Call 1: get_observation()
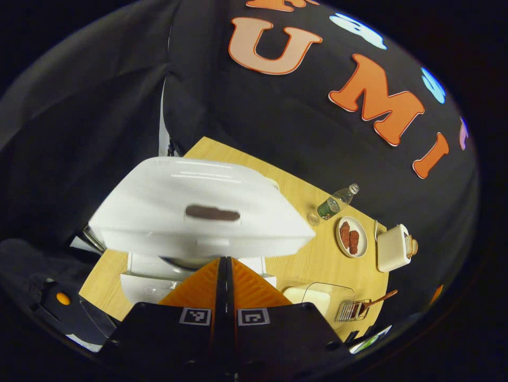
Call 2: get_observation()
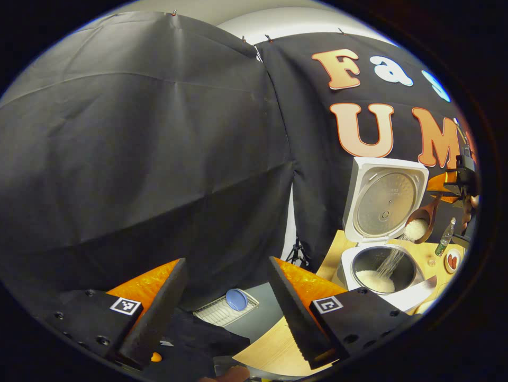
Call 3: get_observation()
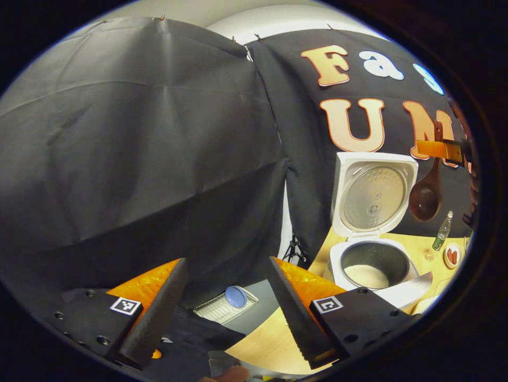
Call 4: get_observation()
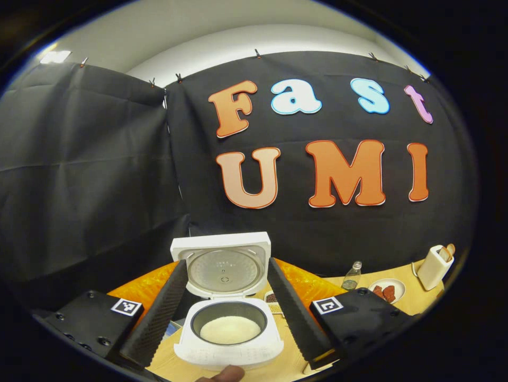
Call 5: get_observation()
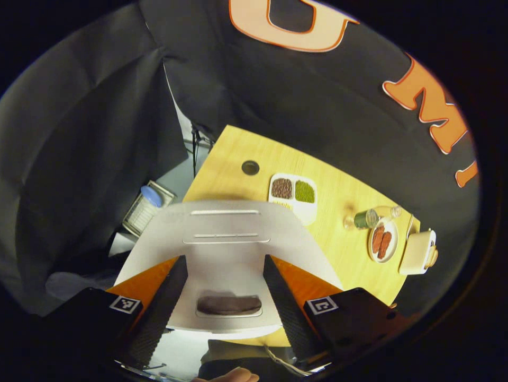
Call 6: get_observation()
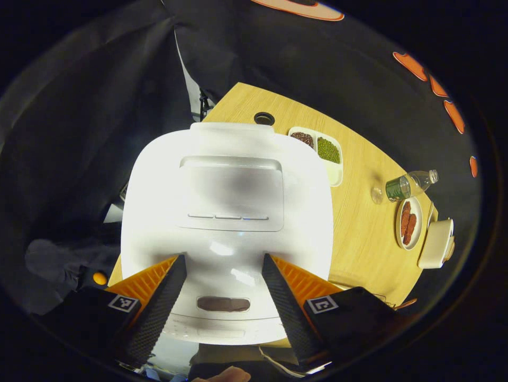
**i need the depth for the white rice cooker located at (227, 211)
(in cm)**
~16.1 cm.

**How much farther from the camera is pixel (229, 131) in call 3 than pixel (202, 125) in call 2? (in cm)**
15.2 cm.

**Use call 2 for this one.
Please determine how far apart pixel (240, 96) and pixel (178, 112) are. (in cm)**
~32.4 cm.

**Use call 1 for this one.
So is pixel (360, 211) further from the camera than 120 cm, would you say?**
No.

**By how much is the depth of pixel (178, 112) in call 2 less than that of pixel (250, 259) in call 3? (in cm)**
63.7 cm.

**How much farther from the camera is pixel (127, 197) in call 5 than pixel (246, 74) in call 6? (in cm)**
22.9 cm.

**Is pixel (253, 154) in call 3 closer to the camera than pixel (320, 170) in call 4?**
No.

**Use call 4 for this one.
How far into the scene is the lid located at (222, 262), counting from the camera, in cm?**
~36.6 cm.

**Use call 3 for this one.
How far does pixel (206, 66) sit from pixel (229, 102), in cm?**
~22.9 cm.

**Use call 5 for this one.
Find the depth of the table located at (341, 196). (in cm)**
~53.9 cm.

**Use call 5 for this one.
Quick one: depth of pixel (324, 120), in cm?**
~44.5 cm.

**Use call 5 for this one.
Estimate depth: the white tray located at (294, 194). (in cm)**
~50.1 cm.

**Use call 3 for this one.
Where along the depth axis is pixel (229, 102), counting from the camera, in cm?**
~59.3 cm.

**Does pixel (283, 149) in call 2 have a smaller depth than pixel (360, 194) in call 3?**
No.

